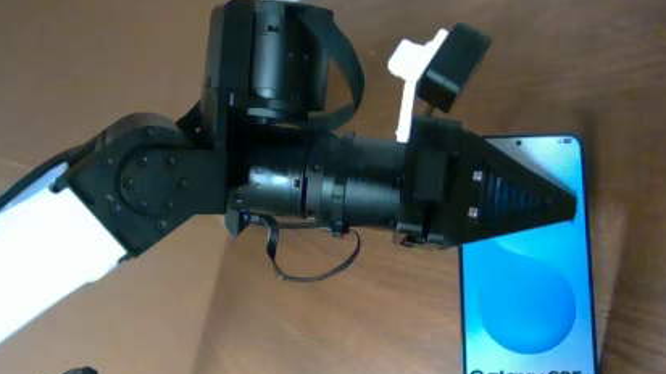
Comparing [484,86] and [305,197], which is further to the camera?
[484,86]

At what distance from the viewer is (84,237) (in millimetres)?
268

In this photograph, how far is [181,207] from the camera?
27.7 centimetres

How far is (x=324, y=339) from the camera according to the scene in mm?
573

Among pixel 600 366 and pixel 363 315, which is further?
pixel 363 315

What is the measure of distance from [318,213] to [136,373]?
75.8 centimetres

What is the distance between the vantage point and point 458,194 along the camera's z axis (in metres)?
0.29

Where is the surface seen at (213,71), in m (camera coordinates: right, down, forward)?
(-0.067, -0.064, 0.293)

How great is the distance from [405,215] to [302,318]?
1.287 ft

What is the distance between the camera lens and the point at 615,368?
293mm

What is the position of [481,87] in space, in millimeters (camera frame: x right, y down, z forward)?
(128, -86, 460)

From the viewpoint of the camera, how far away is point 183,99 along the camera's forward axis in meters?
0.93

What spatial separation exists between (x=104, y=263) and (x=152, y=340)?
2.350 ft

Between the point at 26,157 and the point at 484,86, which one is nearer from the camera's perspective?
the point at 484,86

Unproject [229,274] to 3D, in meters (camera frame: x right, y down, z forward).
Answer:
(-0.181, 0.155, 0.909)

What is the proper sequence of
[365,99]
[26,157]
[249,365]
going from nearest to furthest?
1. [365,99]
2. [249,365]
3. [26,157]

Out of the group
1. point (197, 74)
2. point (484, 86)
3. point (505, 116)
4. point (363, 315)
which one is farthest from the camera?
point (197, 74)

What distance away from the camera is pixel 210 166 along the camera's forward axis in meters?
0.28

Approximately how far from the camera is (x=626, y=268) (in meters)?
0.30

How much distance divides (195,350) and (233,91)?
783mm

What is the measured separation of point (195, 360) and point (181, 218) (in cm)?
75.6

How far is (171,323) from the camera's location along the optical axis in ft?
3.07

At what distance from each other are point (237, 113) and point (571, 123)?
0.23 metres
